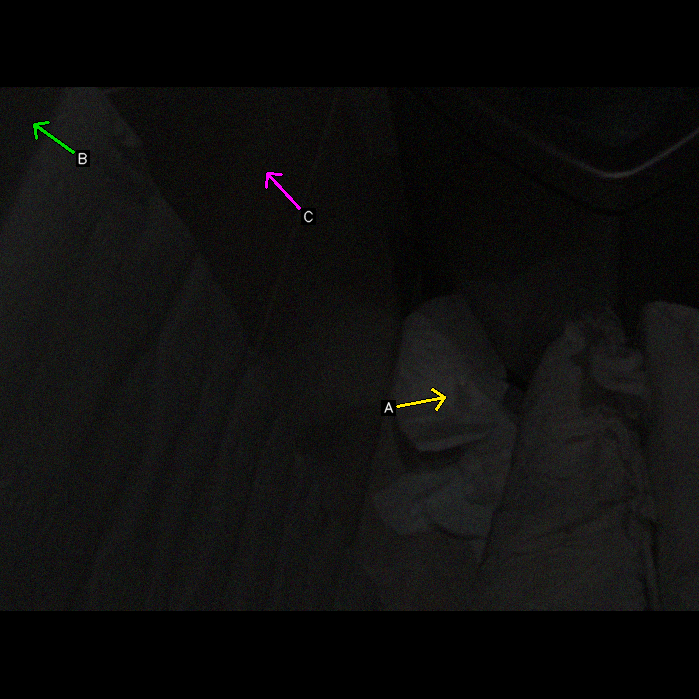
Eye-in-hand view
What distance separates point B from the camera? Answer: Approximately 7.7 in.
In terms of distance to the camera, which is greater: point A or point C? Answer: Point A.
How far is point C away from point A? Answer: Approximately 12.1 in.
